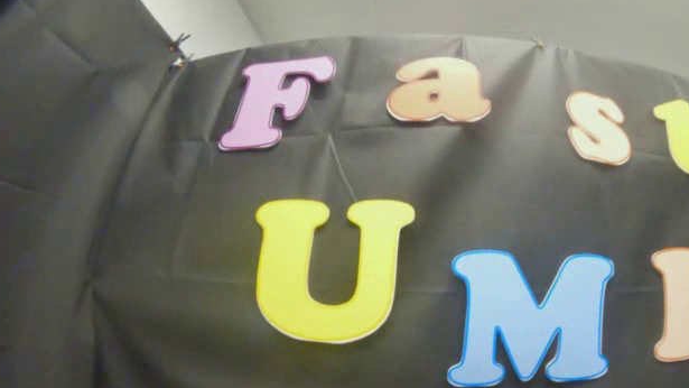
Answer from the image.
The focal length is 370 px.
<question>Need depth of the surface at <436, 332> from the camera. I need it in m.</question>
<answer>0.639 metres.</answer>
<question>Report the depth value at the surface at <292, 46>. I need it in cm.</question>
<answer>It's about 109.1 centimetres away.</answer>
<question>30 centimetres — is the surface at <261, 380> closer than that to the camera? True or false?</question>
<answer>False.</answer>
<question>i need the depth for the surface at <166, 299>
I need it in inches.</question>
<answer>30.3 inches or so.</answer>
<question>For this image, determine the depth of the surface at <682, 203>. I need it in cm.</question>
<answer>60.7 centimetres or so.</answer>
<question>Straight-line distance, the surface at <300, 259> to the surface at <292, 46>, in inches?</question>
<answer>That's roughly 31.1 inches.</answer>
